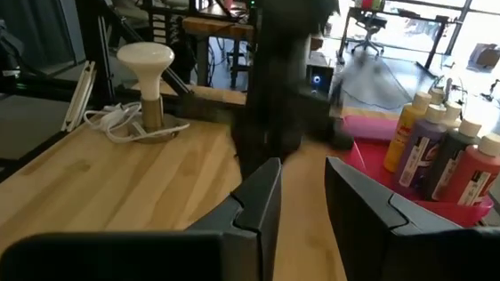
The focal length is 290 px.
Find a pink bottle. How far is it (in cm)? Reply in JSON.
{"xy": [481, 162], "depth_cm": 39.2}
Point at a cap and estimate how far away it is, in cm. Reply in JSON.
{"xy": [493, 142], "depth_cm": 38.6}
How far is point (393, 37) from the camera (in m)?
4.25
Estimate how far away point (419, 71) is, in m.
4.17
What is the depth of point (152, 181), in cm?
46.8
